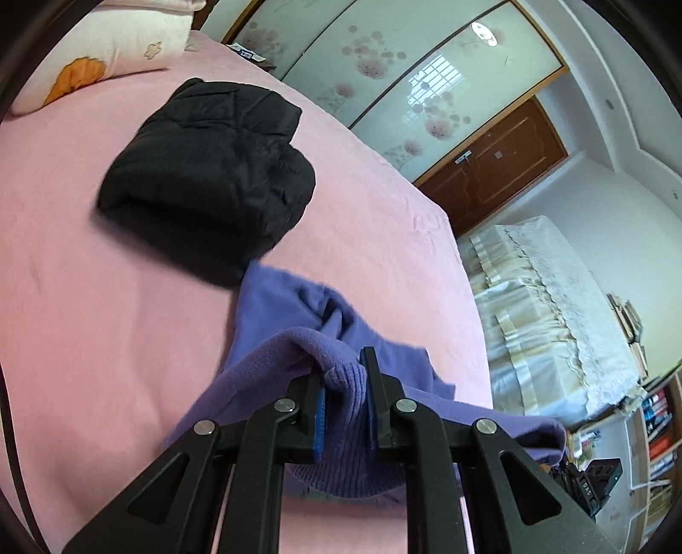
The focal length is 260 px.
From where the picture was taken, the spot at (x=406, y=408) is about 76 millimeters away.
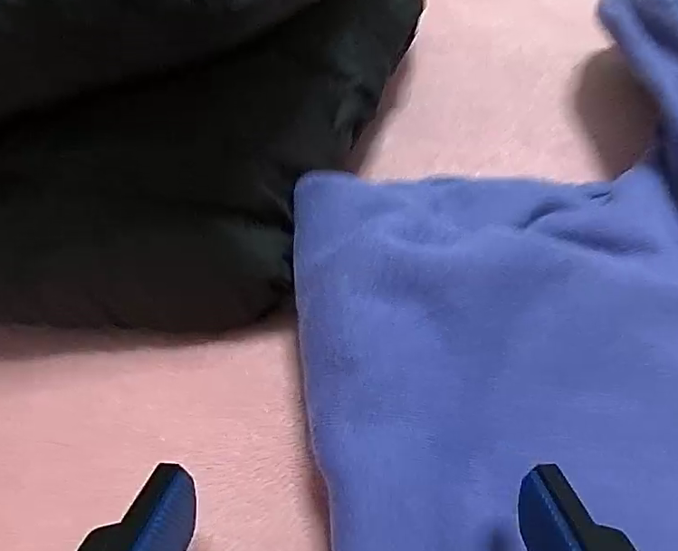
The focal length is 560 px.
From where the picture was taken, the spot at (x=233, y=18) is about 136 millimeters away.
